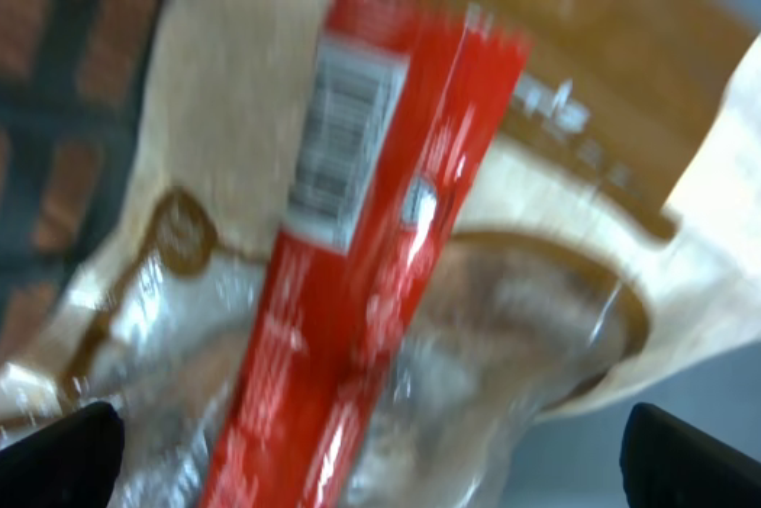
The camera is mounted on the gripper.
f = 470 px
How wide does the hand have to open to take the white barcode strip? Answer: approximately 0.014m
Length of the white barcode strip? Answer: approximately 0.034m
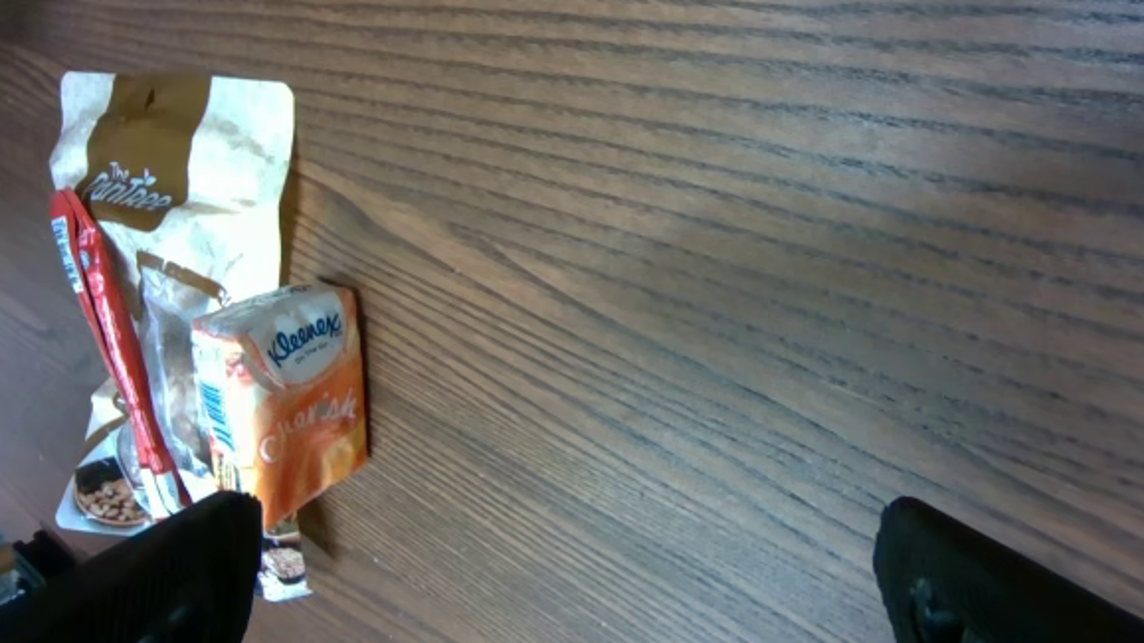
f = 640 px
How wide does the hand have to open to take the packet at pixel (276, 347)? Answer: approximately 0.053m
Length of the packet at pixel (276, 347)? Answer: approximately 0.078m
